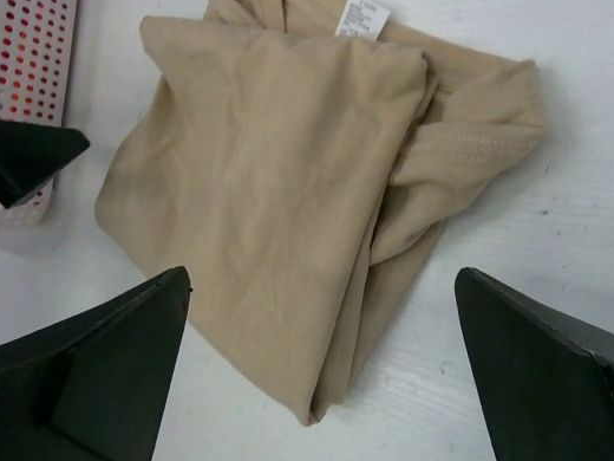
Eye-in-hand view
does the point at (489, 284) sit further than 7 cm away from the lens Yes.
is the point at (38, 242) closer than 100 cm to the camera Yes.
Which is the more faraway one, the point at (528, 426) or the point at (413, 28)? The point at (413, 28).
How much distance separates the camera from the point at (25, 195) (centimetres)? ~30.8 cm.
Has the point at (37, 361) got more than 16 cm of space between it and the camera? No.
